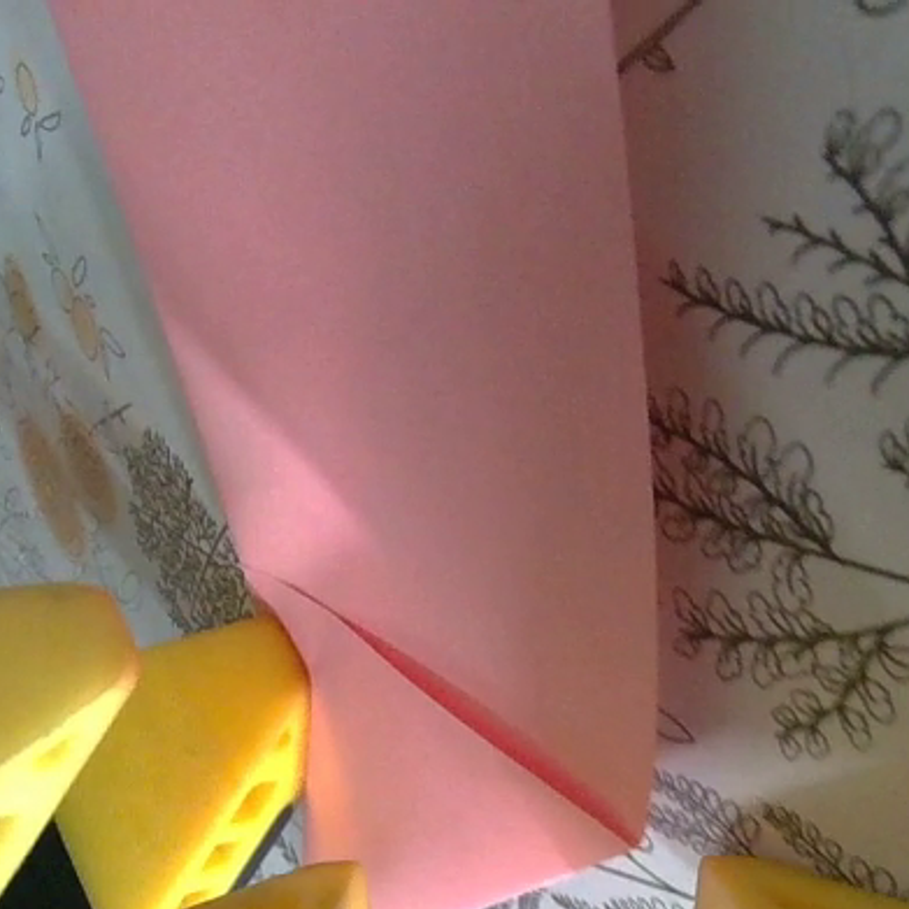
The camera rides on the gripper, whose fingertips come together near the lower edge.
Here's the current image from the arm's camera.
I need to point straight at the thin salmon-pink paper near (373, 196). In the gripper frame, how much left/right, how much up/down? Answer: 0.6 inches left; 2.6 inches up
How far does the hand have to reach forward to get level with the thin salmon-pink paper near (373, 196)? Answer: about 1.2 inches
